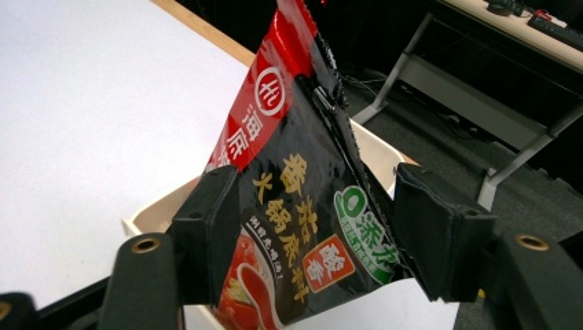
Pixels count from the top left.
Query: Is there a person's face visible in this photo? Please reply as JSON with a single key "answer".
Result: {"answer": "no"}
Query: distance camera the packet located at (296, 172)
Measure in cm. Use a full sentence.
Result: Seen from the camera, the packet located at (296, 172) lies at a depth of 16 cm.
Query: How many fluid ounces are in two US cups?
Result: 16 fluid ounces
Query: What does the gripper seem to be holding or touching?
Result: It seems to be holding a shiny black and red food packet between its dark fingers.
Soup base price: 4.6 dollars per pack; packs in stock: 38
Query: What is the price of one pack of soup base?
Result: 4.6 dollars per pack
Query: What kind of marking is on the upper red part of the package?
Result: There is a white circular logo with white Chinese characters below it.
